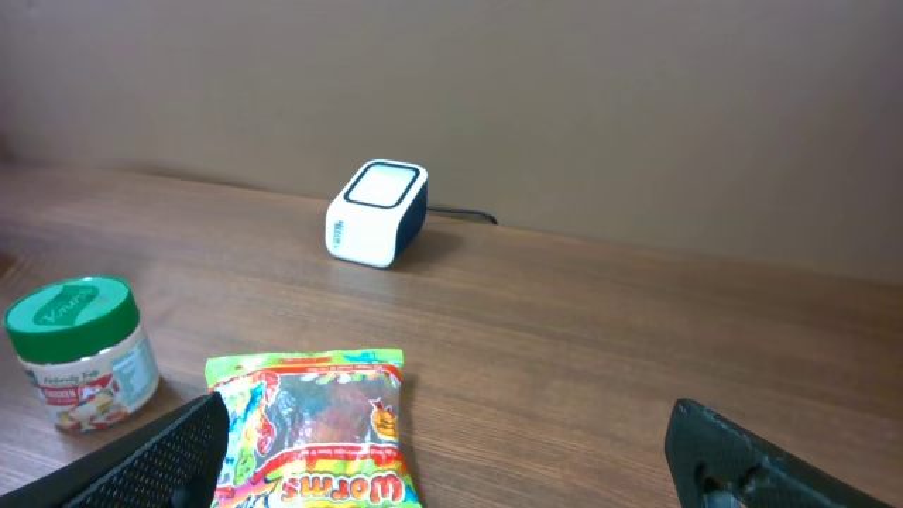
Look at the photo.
To stop the white barcode scanner from being pushed sideways into the green-lidded jar, which side of the white barcode scanner should a stopper go on, left or right, as the camera sees it?
left
After a left-right mirror of this image, would the part of the candy bag @ (312,401) sit in the left or right half?
right
If the white barcode scanner got shoved toward the green-lidded jar, would it move to the right from the camera's view?
no
Suppose you trimmed away the right half of the picture. Would most of the candy bag @ (312,401) remain?
yes
With only the camera's flash lighting them and equally reflective surfaces, which should I tell someone will look dimmer, the green-lidded jar or the white barcode scanner?
the white barcode scanner
If the camera's view of one object were obstructed by the other after lining them up, which would be getting obstructed, the white barcode scanner or the green-lidded jar?
the white barcode scanner
